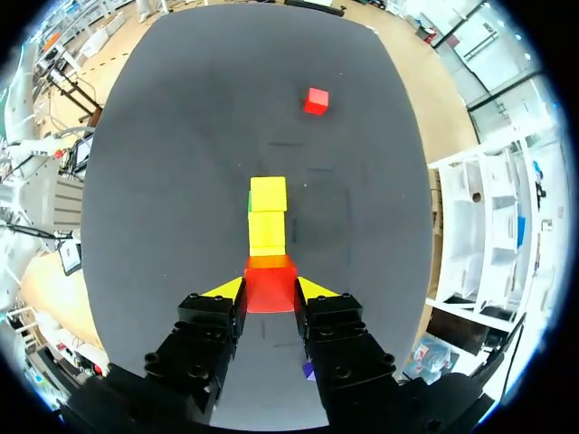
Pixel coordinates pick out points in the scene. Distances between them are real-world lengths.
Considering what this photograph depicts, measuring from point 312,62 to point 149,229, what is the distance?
40.7 cm

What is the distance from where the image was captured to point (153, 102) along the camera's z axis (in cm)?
24.3

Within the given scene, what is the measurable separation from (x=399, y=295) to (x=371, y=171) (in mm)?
229

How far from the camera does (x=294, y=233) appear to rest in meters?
0.256

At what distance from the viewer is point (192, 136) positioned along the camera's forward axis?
0.249 meters

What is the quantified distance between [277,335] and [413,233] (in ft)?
0.955

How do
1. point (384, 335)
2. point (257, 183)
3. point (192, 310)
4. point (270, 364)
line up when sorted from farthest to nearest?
point (384, 335) → point (270, 364) → point (257, 183) → point (192, 310)

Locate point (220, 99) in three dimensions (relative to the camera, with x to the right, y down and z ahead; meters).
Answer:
(-0.090, -0.176, 0.258)

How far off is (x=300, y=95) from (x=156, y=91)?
0.261m

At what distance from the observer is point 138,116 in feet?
0.781

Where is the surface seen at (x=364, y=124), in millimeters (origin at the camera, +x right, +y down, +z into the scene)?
(152, -152, 286)

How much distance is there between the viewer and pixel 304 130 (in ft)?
0.886

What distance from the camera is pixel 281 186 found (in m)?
0.168

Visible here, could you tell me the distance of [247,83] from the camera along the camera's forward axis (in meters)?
0.266

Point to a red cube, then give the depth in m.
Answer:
(268, 284), 0.107 m

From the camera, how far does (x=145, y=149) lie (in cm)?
23.7

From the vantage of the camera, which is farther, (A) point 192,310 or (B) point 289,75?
(B) point 289,75

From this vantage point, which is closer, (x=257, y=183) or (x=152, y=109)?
(x=257, y=183)
